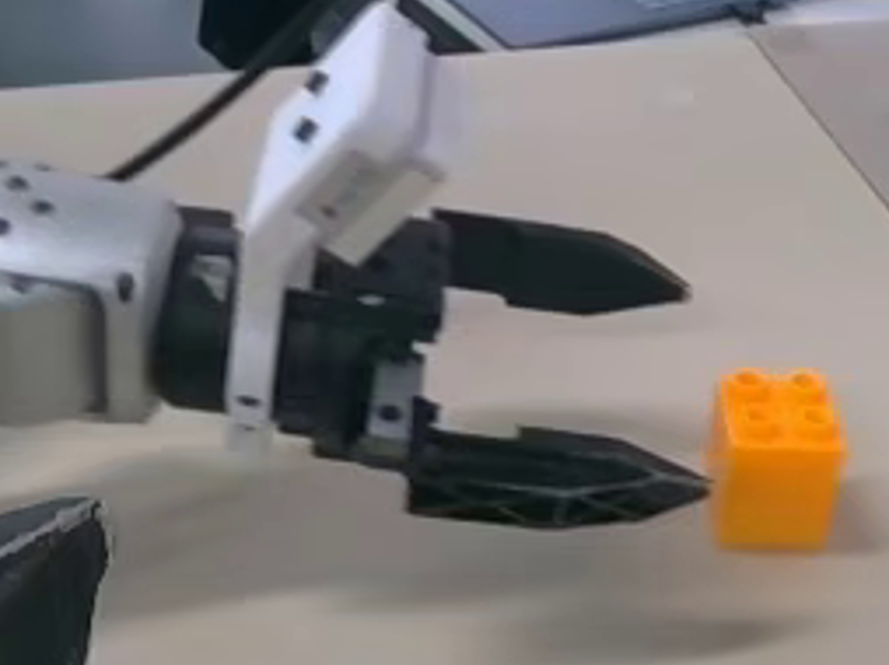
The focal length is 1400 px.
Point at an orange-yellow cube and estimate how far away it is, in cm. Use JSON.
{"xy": [775, 432], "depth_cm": 36.2}
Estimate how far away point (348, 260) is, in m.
0.315
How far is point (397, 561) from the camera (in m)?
0.377
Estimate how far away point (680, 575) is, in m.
0.376
